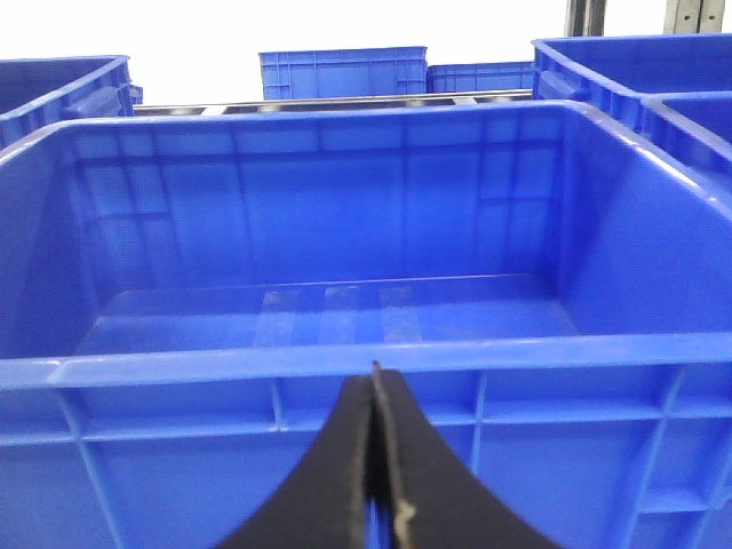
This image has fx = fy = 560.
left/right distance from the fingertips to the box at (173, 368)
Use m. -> left by 0.060 metres
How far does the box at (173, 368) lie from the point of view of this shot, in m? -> about 0.171 metres
